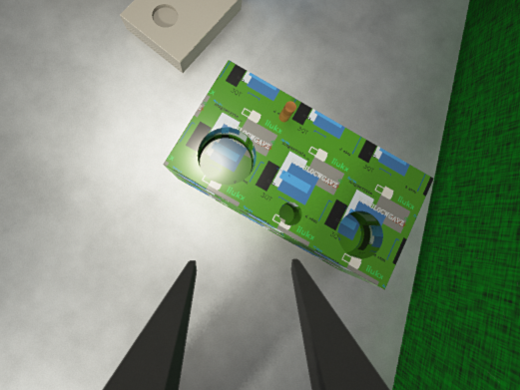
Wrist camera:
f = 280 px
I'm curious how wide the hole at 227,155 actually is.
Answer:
4.3 centimeters
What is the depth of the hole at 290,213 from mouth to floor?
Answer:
2.2 centimeters
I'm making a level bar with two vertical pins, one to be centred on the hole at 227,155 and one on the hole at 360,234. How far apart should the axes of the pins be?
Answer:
11.3 centimeters
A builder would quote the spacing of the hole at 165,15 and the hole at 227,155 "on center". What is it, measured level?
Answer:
16.1 centimeters
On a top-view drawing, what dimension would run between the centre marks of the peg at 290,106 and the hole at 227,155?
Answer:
5.2 centimeters
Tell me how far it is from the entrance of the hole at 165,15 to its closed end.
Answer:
0.5 centimeters
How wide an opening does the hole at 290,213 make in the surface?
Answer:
1.7 centimeters
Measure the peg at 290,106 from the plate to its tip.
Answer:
2.0 centimeters
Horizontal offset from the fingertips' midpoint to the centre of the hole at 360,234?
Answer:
9.3 centimeters
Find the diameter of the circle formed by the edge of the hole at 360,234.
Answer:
3.5 centimeters
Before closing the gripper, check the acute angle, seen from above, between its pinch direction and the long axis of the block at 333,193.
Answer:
30 degrees
